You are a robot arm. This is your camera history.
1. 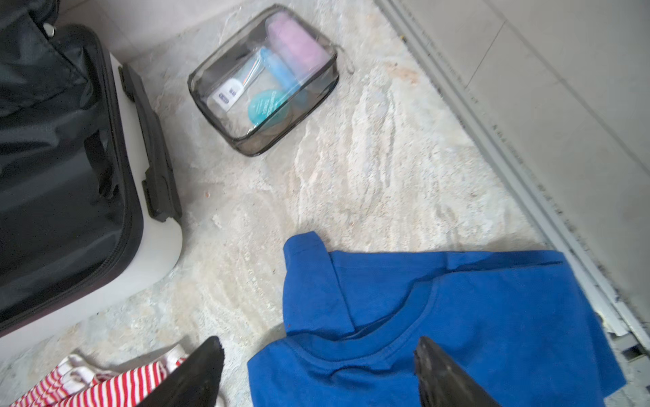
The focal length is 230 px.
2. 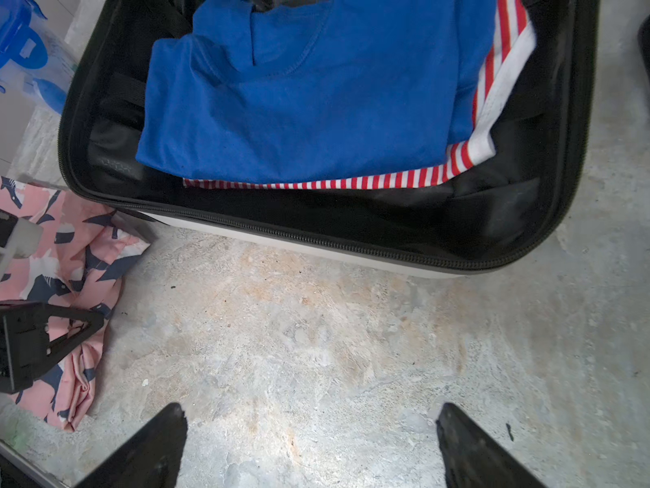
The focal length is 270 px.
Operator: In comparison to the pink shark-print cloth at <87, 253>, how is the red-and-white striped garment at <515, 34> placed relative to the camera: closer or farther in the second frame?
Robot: Closer
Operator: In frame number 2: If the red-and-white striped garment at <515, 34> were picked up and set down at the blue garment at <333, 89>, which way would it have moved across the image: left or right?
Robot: Left
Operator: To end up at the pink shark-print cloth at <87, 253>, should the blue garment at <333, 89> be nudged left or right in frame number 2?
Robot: Left
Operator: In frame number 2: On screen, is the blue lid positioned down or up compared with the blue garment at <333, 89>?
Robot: Up
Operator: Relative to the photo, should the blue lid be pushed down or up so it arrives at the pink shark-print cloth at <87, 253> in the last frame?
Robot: Down
